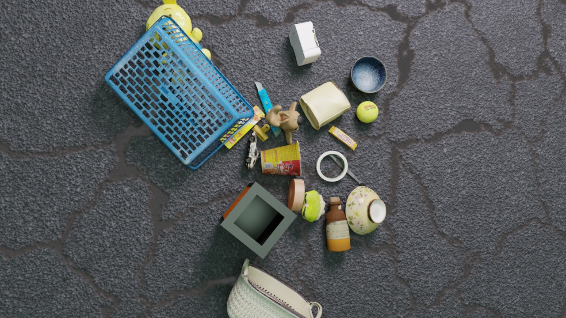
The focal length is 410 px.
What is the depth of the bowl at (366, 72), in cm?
124.6
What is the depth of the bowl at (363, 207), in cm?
119.8
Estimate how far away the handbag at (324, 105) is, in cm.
121.3
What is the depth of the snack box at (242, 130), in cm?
118.9
